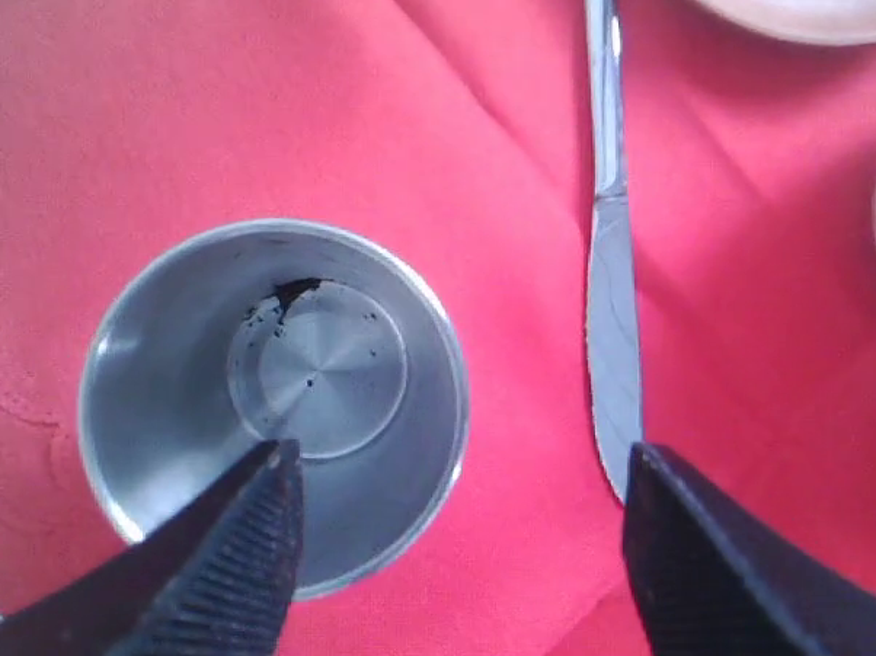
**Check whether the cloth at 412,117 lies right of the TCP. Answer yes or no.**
No.

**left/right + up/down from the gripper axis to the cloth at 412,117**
0.018 m left, 0.047 m up.

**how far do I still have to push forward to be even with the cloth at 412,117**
0.133 m.

